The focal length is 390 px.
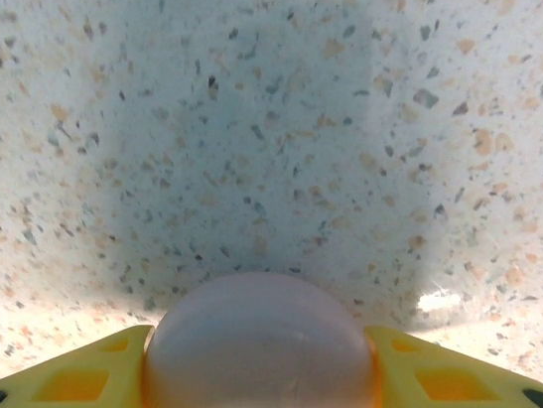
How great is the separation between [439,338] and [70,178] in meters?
0.100

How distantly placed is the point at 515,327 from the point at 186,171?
0.292 feet

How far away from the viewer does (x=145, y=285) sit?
10.0cm

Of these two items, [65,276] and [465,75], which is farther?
[65,276]

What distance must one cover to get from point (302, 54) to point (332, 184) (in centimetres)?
2.9

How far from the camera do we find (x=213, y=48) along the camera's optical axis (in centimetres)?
8.1

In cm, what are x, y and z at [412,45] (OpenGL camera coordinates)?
(2.8, 3.2, -7.8)

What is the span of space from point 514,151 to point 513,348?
0.051 meters

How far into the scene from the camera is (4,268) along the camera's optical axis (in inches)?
4.01

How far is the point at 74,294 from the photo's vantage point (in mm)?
103

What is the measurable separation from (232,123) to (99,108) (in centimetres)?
3.1

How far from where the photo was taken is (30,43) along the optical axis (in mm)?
82

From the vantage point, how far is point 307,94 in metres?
0.083

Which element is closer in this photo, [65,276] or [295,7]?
[295,7]

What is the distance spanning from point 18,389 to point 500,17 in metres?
0.110

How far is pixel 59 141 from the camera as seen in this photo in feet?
0.293

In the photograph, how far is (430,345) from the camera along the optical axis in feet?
0.264

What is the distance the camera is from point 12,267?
101 mm

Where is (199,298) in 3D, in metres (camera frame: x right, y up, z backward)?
(-0.016, -0.021, -0.084)

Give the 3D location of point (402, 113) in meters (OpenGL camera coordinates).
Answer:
(0.028, 0.019, -0.083)

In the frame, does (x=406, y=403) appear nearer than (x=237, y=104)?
Yes
